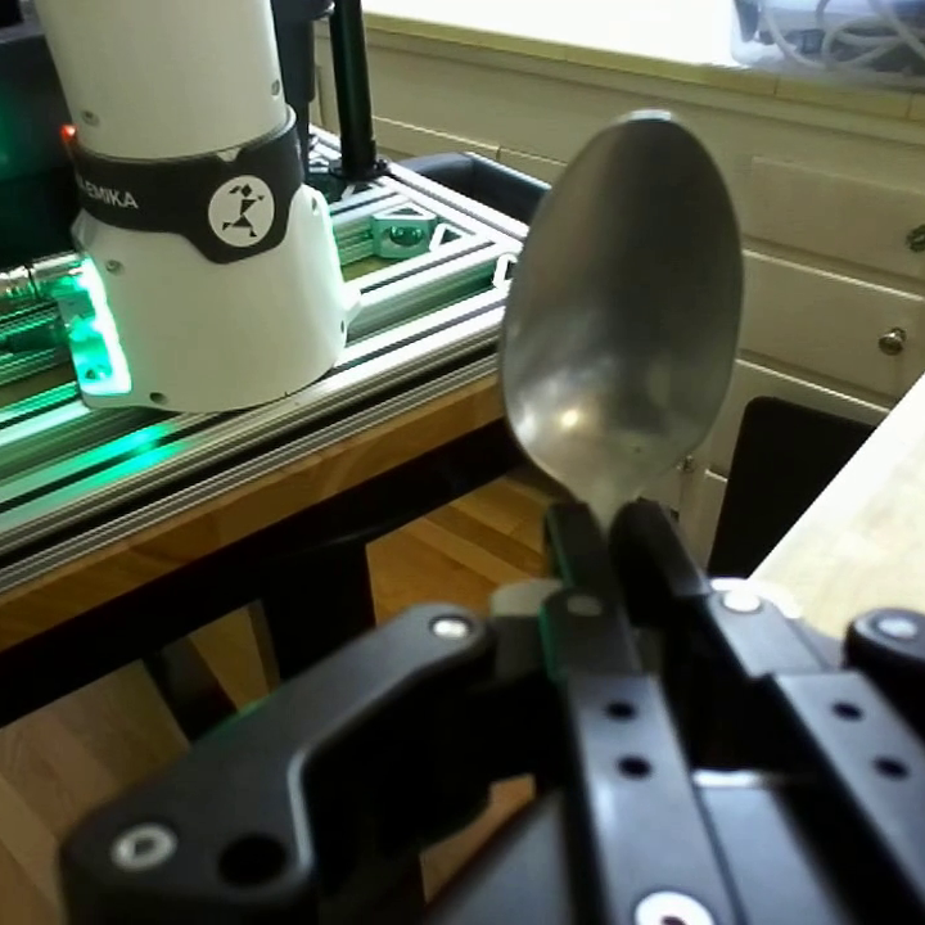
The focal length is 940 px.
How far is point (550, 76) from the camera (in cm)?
133.0
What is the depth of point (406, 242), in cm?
73.3
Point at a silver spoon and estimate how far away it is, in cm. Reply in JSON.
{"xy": [626, 290], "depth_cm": 16.5}
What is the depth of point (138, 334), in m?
0.518
